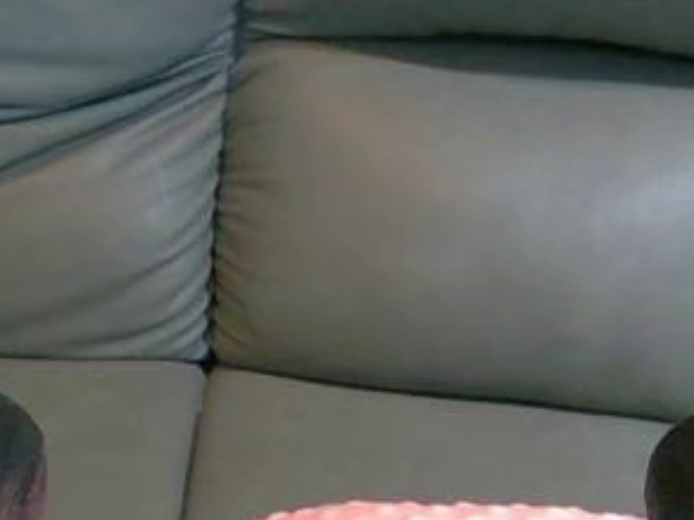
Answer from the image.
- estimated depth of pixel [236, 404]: 26.7 in
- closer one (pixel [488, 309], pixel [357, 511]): pixel [357, 511]
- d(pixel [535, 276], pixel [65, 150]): 13.2 in
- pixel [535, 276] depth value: 26.9 in
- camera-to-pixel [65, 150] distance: 26.1 in
